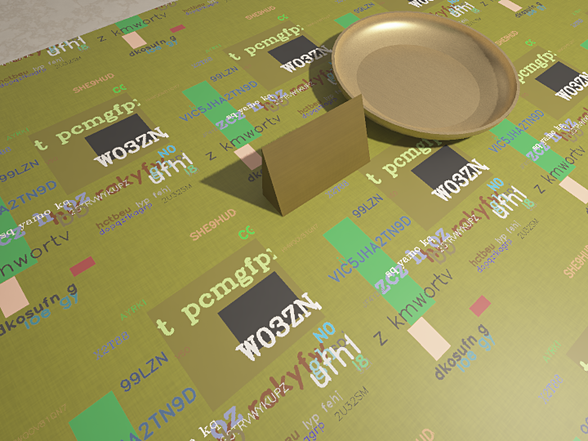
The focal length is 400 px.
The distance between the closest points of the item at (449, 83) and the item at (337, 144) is 3 centimeters.
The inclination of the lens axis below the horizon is 58°.
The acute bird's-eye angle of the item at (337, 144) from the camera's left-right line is 38°.
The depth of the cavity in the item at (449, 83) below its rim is 3 centimeters.
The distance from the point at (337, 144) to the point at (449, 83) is 25 centimeters.
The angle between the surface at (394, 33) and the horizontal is 25°.
